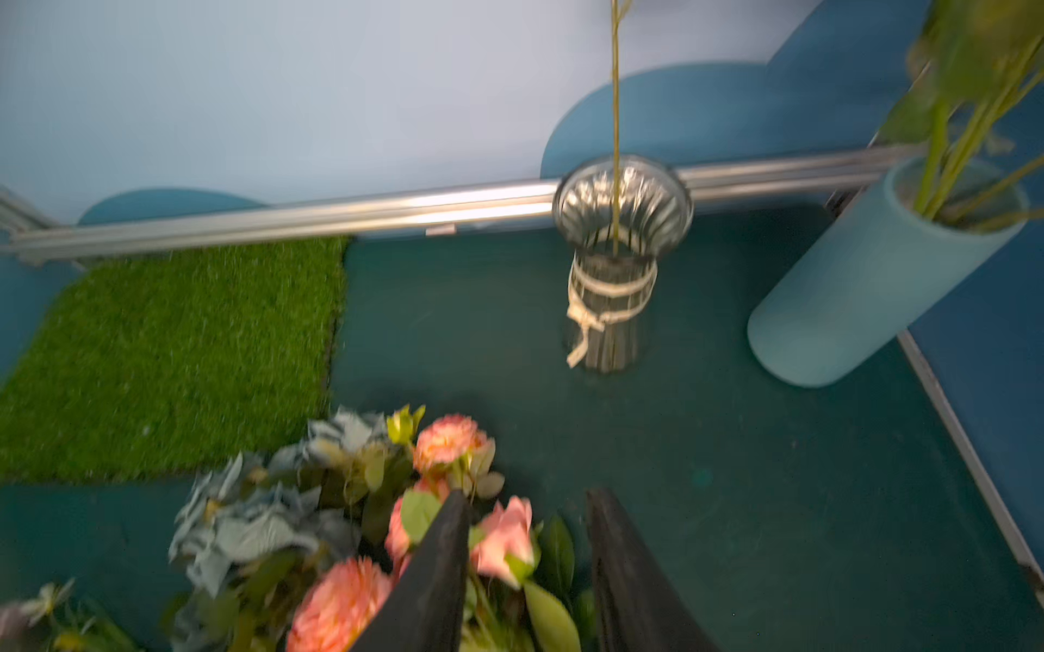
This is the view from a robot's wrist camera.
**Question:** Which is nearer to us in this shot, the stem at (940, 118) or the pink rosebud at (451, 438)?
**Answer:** the stem

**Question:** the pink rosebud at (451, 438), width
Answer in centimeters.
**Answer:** 4.1cm

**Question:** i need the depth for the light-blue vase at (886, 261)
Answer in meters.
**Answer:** 0.249m

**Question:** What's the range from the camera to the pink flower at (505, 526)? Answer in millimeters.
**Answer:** 324mm

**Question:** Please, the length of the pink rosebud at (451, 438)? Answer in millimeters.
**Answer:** 67mm

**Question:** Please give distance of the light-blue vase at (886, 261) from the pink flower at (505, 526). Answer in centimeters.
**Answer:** 34.4cm

